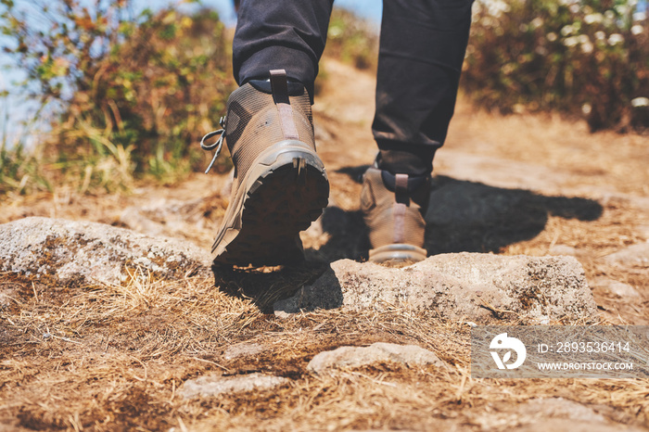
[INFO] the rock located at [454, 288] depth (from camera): 32 inches
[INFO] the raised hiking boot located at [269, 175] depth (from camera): 27 inches
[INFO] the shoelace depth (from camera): 34 inches
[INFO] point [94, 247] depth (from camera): 34 inches
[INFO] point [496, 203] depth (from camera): 50 inches
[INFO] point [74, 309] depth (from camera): 31 inches
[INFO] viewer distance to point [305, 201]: 28 inches
